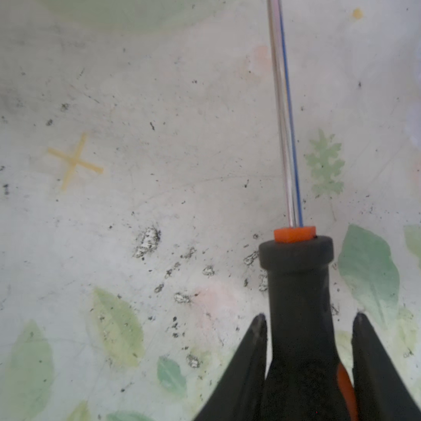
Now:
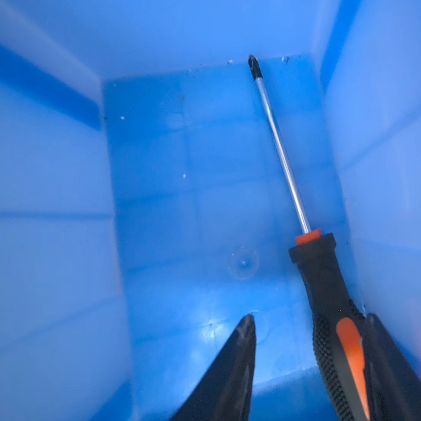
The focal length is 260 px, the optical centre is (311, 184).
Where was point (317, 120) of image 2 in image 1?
out of view
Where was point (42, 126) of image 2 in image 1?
out of view
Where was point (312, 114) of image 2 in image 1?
out of view
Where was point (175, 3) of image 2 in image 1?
out of view
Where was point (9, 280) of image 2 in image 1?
out of view
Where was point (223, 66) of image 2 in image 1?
out of view
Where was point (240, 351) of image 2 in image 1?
on the gripper
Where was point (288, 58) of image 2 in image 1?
out of view
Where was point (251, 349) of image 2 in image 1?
on the gripper
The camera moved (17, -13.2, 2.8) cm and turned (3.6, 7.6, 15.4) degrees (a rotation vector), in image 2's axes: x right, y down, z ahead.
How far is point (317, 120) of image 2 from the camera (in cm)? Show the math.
Same point in image 1: out of view, so can't triangulate
Depth ≈ 16.0 cm
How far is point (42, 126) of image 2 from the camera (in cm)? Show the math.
Same point in image 1: out of view, so can't triangulate
Depth ≈ 10.8 cm
